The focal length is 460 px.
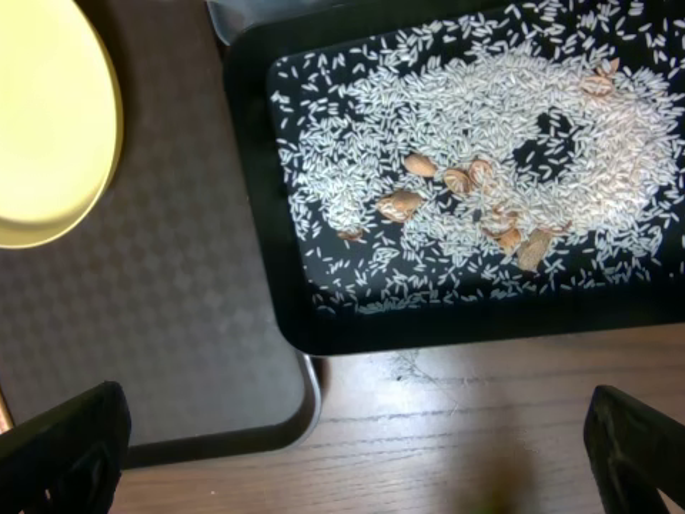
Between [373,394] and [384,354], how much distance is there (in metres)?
0.03

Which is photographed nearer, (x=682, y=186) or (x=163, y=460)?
(x=682, y=186)

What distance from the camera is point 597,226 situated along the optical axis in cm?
26.4

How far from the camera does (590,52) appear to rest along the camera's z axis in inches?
9.57

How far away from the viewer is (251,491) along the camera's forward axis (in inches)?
14.20

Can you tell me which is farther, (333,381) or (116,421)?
(333,381)

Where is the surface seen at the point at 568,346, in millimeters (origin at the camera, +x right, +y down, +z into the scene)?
(143, 56, 288)

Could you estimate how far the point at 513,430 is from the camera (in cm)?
30.9

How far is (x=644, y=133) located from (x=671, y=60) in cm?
3.8

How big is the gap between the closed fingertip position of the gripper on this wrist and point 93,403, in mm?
49

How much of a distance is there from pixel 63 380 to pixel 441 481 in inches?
11.77

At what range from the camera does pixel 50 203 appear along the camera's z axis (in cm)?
32.7

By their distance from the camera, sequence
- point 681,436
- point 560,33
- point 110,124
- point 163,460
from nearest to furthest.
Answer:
1. point 681,436
2. point 560,33
3. point 110,124
4. point 163,460

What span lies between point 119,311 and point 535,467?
314 millimetres

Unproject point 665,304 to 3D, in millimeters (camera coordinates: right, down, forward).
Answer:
(183, 27, 256)

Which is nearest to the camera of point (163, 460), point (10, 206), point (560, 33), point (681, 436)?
point (681, 436)

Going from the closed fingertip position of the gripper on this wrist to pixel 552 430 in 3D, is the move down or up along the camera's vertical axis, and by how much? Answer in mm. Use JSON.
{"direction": "down", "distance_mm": 81}

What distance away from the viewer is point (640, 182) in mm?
254

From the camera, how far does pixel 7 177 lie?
32.8 centimetres

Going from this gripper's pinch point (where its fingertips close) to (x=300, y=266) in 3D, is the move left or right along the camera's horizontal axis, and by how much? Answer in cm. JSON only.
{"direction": "left", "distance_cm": 2.9}

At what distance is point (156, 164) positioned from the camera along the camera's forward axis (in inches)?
12.07

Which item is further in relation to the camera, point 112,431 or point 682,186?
point 682,186

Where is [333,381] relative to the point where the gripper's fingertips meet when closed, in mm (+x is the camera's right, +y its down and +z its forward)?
(-8, 53, 229)

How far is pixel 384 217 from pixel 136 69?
18.3 cm

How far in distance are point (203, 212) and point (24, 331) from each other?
0.604ft

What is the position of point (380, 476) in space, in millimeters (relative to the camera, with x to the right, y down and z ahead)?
(28, 160, 337)

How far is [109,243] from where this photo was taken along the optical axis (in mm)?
328
